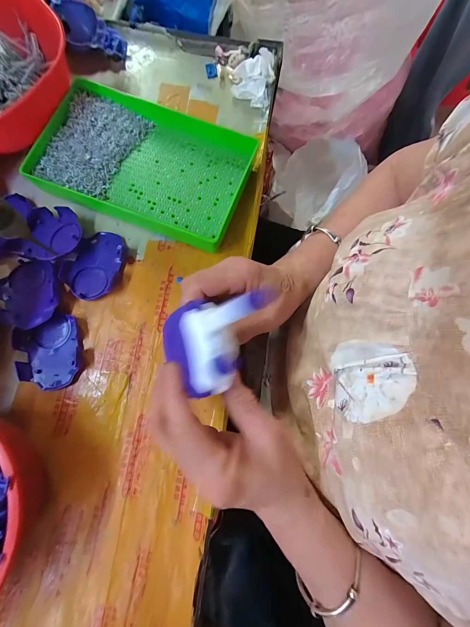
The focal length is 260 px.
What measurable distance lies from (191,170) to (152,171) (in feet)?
0.160

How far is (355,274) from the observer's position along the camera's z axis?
0.205 m

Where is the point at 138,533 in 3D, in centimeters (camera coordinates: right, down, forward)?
(-9.7, 22.0, 26.1)

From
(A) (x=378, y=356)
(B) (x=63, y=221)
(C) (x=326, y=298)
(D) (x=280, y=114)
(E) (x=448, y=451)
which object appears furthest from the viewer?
(D) (x=280, y=114)

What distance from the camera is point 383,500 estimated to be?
15.5cm

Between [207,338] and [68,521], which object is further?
[68,521]

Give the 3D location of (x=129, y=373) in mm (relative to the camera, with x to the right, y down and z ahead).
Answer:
(-118, 67, 292)

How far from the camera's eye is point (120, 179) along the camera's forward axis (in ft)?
1.072

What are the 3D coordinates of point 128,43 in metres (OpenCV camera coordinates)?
(-0.154, -0.391, 0.378)

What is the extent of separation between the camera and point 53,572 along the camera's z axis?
0.832 feet

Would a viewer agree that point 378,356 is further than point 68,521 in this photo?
No

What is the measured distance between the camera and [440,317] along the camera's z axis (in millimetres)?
155

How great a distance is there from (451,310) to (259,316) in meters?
0.131

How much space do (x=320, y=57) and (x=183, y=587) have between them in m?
0.837

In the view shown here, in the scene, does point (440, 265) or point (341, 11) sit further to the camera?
point (341, 11)

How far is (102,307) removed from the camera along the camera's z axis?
304mm

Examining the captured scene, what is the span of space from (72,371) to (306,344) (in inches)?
10.04

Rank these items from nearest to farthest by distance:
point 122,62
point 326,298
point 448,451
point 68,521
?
point 448,451 → point 326,298 → point 68,521 → point 122,62

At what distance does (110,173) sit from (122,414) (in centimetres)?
28.8

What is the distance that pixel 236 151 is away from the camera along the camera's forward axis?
337mm

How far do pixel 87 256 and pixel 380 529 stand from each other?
0.369 meters

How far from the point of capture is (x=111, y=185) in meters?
0.323

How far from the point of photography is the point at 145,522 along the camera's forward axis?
0.864 feet
